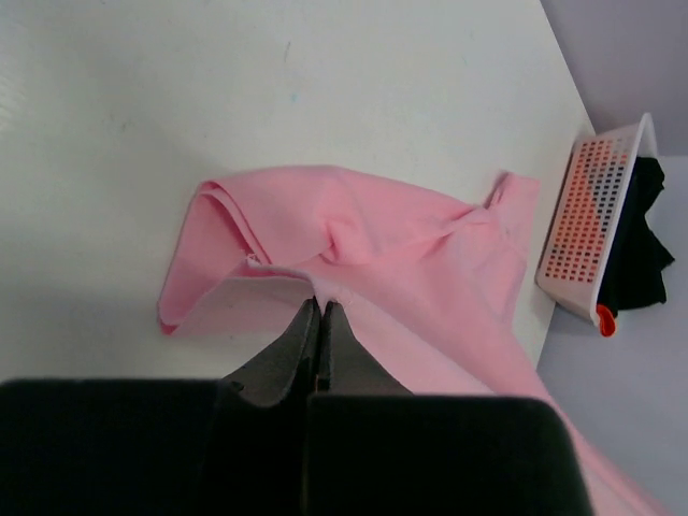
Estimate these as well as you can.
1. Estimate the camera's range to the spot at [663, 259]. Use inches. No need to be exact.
Somewhere near 31 inches.
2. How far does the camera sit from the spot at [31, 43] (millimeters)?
About 212 millimeters from the camera.
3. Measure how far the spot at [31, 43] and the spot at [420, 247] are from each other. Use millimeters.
approx 351 millimeters
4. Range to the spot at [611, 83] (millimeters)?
It's 690 millimeters away.
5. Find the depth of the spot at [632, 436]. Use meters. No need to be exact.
It's roughly 0.75 meters from the lens.
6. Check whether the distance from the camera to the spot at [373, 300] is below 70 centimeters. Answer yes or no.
Yes
